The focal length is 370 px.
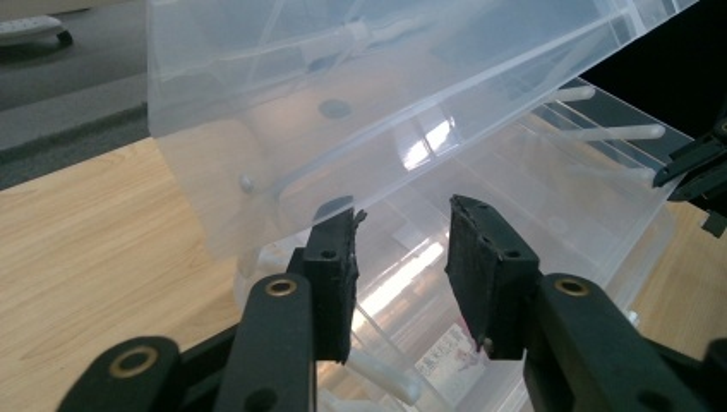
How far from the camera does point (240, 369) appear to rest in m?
0.052

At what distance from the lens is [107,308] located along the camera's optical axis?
299mm

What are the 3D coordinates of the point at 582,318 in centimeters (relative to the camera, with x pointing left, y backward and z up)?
(-3.6, -6.1, -1.9)

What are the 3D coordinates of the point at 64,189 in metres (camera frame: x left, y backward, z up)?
(0.299, -0.369, 0.017)

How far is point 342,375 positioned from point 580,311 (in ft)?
0.857

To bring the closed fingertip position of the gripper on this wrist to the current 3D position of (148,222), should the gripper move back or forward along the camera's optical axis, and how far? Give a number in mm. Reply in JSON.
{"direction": "forward", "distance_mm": 244}

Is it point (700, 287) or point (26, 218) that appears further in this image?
point (700, 287)

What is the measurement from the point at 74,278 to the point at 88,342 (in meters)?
0.063

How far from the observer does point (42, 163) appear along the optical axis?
1.120 metres

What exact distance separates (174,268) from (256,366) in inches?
12.57

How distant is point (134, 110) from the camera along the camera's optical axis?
52.21 inches

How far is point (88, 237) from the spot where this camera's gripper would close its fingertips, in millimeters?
346

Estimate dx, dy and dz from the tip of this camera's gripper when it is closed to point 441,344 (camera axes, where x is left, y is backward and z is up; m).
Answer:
(-0.054, -0.190, -0.105)

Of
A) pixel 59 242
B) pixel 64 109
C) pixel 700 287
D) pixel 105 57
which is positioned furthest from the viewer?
pixel 105 57

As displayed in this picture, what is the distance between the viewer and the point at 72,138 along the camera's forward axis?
47.35 inches

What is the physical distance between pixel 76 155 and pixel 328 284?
4.643ft

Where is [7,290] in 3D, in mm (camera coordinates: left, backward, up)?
(287, -298, -68)

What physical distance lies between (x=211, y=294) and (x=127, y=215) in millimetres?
126

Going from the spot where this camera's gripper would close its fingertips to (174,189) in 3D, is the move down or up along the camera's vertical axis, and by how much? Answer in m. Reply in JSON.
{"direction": "up", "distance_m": 0.025}

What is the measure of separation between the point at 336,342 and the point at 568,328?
45 mm

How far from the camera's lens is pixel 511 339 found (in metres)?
0.078

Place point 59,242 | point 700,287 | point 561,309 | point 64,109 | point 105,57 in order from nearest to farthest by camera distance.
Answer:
point 561,309 → point 59,242 → point 700,287 → point 64,109 → point 105,57

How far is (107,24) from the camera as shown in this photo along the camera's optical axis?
1654 millimetres

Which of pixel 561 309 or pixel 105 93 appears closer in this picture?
pixel 561 309

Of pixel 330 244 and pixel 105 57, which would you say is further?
pixel 105 57

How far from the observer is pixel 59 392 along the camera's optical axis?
0.258 metres

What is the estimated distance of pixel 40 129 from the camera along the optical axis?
3.944 feet
